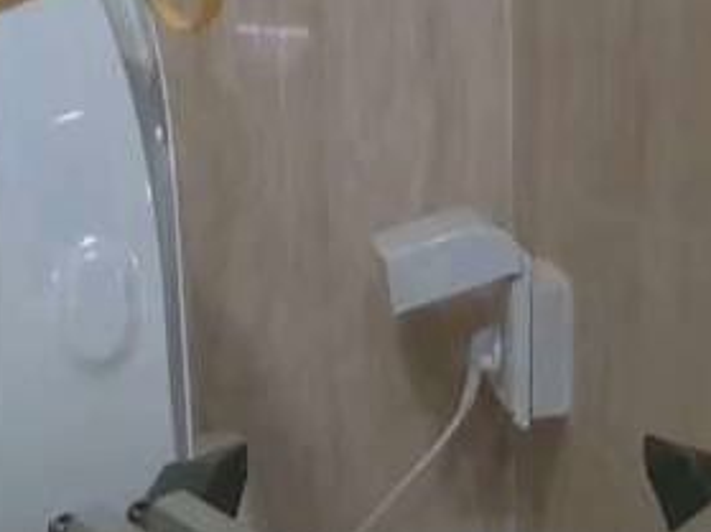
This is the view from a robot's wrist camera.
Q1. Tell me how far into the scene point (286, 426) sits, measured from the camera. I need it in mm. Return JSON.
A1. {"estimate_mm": 773}

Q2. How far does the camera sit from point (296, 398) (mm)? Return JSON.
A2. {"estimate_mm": 773}

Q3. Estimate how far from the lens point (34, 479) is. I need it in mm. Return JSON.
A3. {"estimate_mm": 396}

